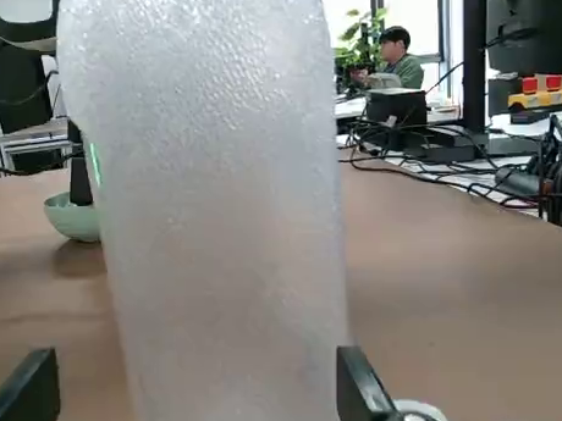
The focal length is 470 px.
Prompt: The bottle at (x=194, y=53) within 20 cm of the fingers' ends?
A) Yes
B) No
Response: A) Yes

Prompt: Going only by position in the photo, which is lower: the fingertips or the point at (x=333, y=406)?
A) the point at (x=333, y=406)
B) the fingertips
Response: A) the point at (x=333, y=406)

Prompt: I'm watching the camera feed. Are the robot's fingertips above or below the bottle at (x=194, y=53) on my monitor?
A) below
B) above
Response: A) below

